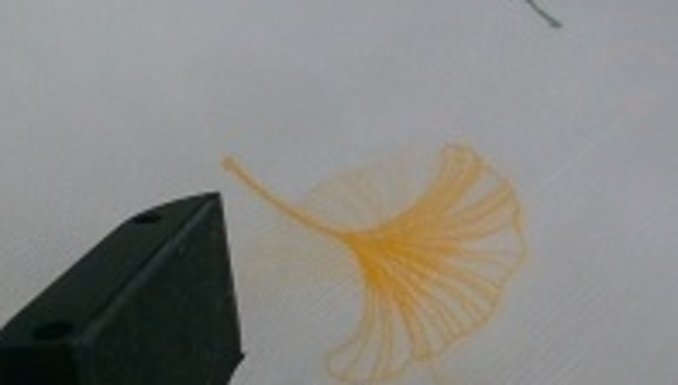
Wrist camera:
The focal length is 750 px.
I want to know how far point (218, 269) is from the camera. 88 mm.
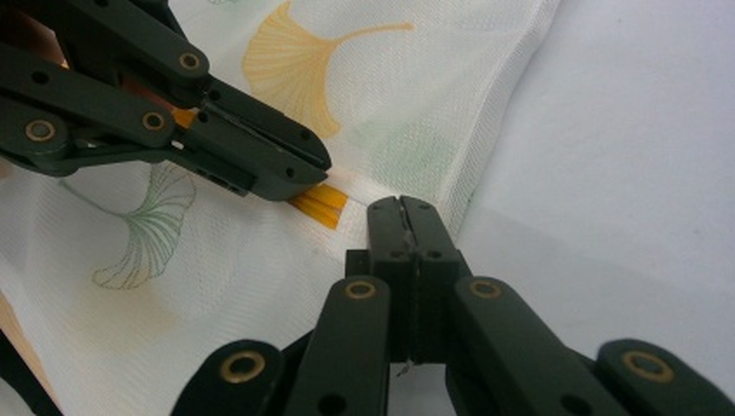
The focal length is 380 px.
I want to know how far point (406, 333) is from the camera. 76 mm.
